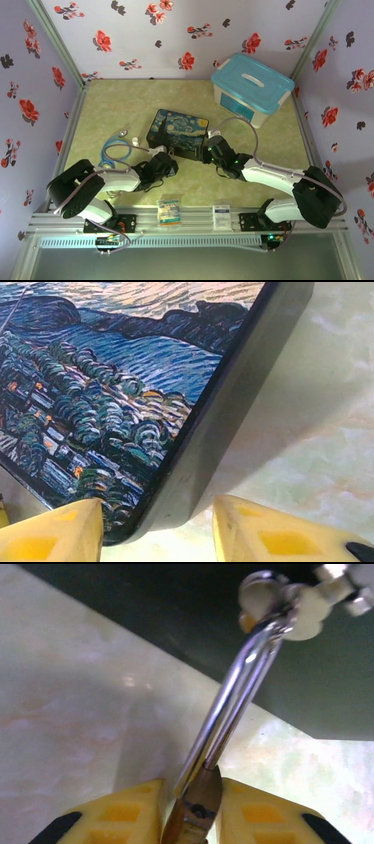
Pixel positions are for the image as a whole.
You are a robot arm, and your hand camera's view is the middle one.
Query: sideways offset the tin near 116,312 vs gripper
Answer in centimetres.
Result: left: 1.6 centimetres
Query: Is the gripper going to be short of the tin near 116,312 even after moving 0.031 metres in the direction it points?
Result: yes
